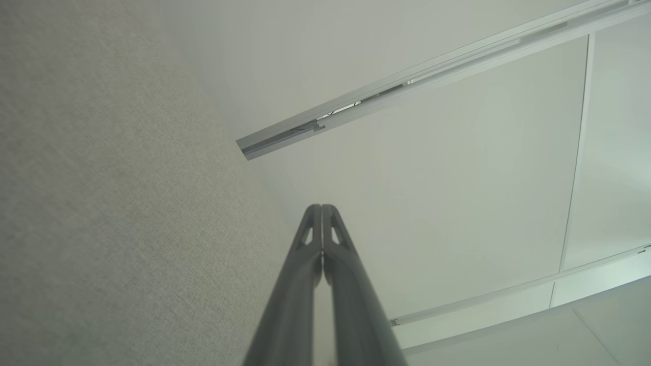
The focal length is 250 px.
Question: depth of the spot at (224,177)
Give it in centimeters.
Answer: 33.0cm

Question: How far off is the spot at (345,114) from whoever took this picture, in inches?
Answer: 28.2in

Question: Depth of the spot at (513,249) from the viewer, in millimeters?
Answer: 972mm

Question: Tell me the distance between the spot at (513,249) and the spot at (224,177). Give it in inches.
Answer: 44.2in

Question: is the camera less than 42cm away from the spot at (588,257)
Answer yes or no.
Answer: no

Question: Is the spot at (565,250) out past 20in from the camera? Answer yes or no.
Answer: yes

